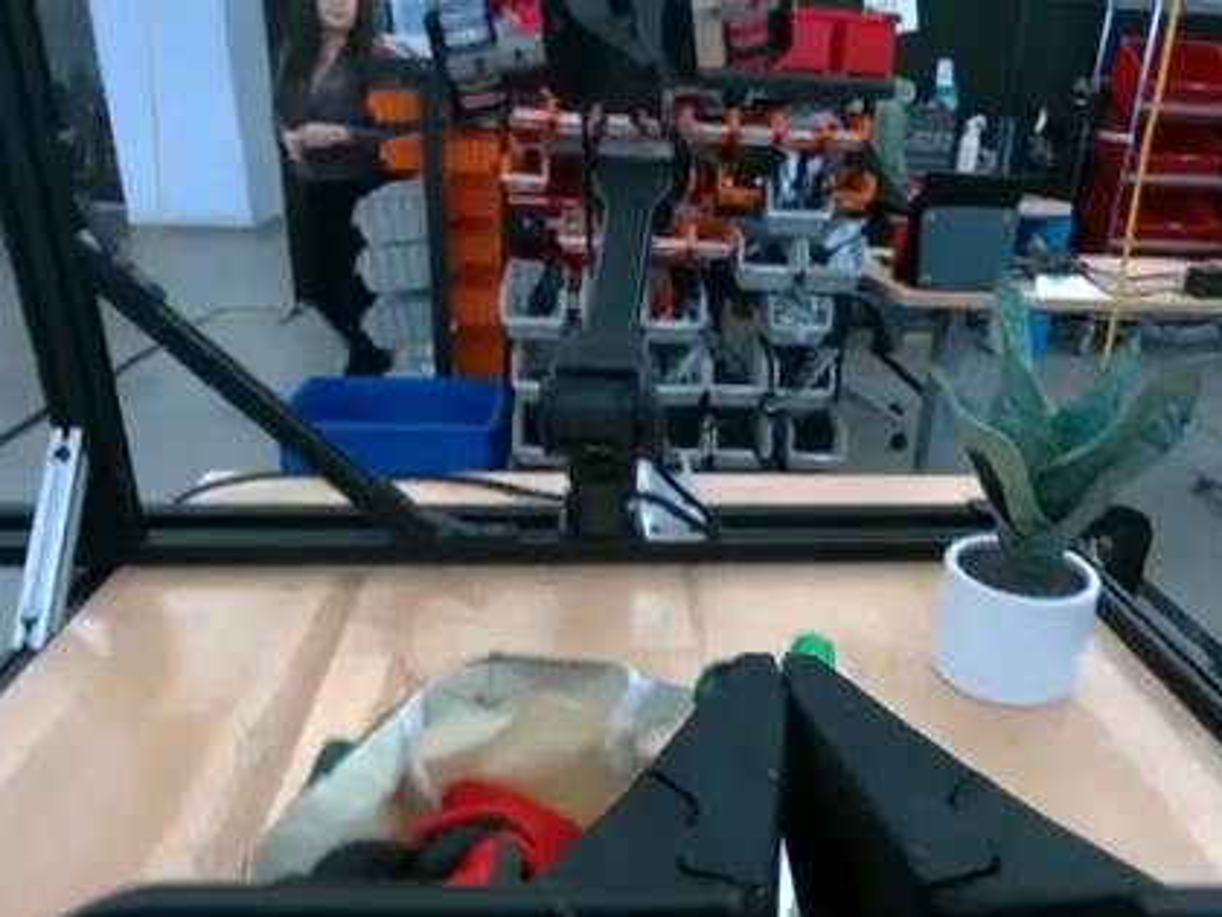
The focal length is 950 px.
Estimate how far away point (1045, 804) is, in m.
0.505
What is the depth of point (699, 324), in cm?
230.4
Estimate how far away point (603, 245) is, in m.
0.754
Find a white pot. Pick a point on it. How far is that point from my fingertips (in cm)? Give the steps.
Where the fingertips would meet: at (773, 691), depth ≈ 10.9 cm
White pot: at (1008, 638), depth ≈ 56.9 cm
Forward = object depth - fingertip depth = 56.9 - 10.9 = 46.0 cm
Right of the fingertips ≈ 18.7 cm
Down from the fingertips ≈ 4.7 cm
Total distance = sqrt(forward^2 + right^2 + down^2) = sqrt(46.0^2 + 18.7^2 + 4.7^2) = 49.9 cm
